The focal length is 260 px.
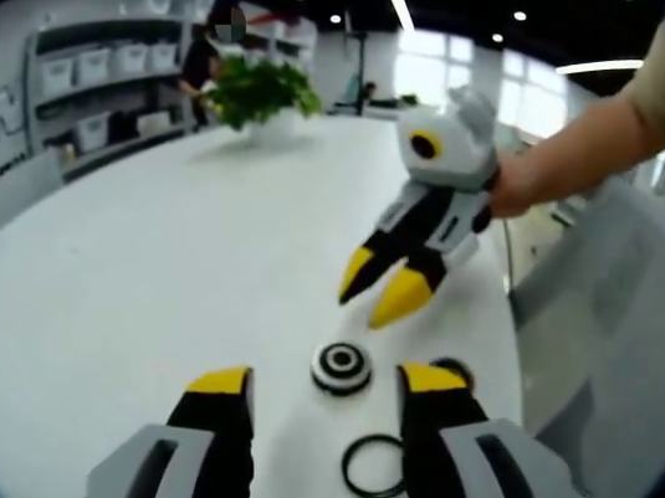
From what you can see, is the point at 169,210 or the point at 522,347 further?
the point at 169,210

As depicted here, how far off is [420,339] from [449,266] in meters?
0.08

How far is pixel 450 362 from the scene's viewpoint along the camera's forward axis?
0.553ft

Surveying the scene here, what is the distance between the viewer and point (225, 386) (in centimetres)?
8.5

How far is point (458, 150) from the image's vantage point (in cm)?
16.6

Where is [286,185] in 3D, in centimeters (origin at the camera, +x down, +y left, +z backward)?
(-11.9, 8.6, -48.2)

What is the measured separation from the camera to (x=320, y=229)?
1.154ft

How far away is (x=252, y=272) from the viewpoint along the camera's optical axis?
27.0 cm

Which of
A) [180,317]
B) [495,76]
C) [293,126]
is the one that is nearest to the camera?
[180,317]

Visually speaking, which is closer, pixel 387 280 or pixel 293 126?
pixel 387 280

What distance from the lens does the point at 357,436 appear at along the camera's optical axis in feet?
0.46

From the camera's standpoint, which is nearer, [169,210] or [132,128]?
[169,210]

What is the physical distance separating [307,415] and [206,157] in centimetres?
73.0

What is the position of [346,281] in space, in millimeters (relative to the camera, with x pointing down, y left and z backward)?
(26, -11, -208)

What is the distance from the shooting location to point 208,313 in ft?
0.71

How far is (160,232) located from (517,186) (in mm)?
441

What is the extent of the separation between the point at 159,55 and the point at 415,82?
4044 mm

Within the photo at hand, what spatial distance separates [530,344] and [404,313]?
18.6cm

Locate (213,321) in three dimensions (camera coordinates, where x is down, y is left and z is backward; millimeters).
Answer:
(64, 104, -210)

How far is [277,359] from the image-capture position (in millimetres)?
186

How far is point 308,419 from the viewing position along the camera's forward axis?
148 mm

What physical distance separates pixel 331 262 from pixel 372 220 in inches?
4.77

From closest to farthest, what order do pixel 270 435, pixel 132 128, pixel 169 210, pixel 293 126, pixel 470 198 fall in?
pixel 270 435 < pixel 470 198 < pixel 169 210 < pixel 293 126 < pixel 132 128
